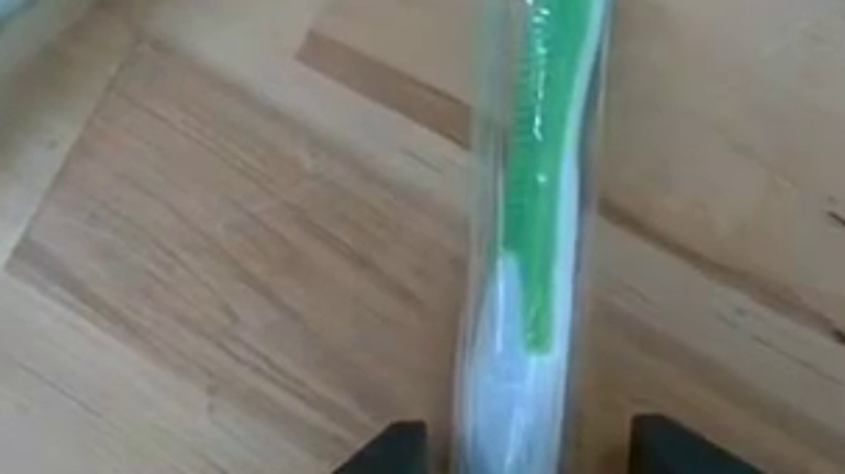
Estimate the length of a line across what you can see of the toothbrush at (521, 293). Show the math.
True span ≈ 1.1 cm
Endpoints: (484, 290), (575, 298)
Apparent span = √((575 - 484)² + (298 - 290)²) = 91 px
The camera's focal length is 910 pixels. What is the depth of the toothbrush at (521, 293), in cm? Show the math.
Distance from the camera = focal length × true span / apparent span = 910 × 1.1 / 91 = 11.0 cm
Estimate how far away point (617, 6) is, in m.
0.111
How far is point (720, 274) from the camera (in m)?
0.106
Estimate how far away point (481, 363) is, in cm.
10.4
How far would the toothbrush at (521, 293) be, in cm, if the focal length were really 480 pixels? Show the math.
Distance from the camera = focal length × true span / apparent span = 480 × 1.1 / 91 = 5.8 cm
